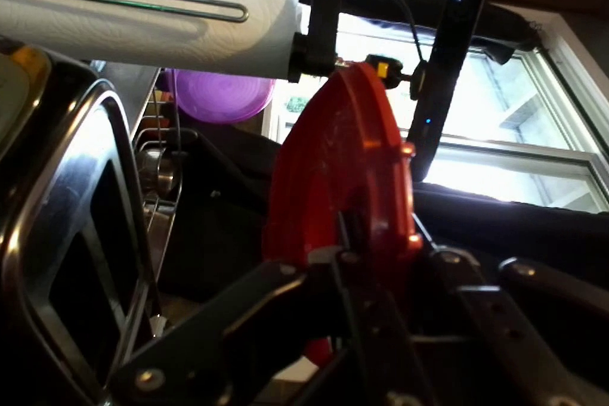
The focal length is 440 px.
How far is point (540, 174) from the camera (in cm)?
130.0
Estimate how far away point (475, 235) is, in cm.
93.6
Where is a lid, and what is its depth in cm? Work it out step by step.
Location: (219, 98)
Edge pixels: (176, 94), (267, 103)
Size in pixels = sqrt((267 - 176)^2 + (103 - 94)^2) = 91 px
Physical size: about 14.8 cm
Distance from the camera = focal length * physical size / size in pixels = 440 * 14.8 / 91 = 71.6 cm
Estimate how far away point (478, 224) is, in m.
0.938
